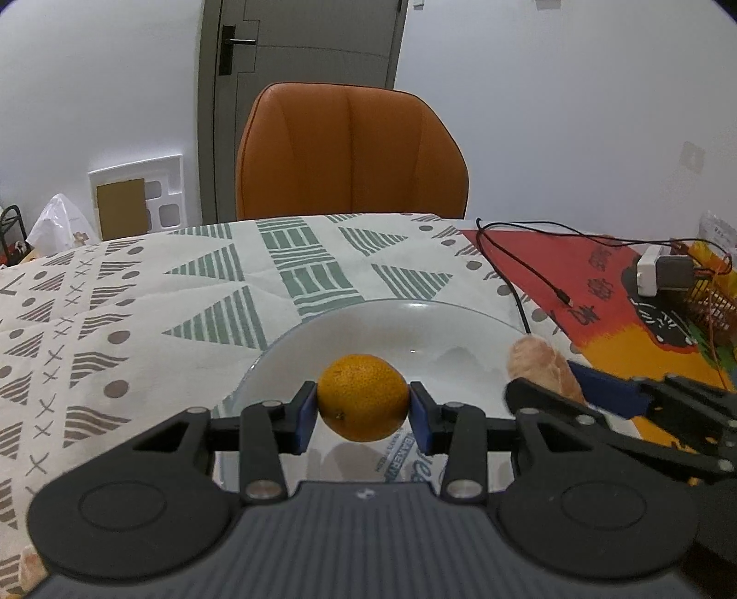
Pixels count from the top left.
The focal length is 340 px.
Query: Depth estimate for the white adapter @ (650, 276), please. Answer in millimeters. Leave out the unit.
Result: 374
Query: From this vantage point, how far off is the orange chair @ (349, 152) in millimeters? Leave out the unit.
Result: 612
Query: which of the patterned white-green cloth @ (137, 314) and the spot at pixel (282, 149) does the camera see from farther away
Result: spot at pixel (282, 149)
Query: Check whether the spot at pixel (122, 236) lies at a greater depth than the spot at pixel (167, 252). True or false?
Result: True.
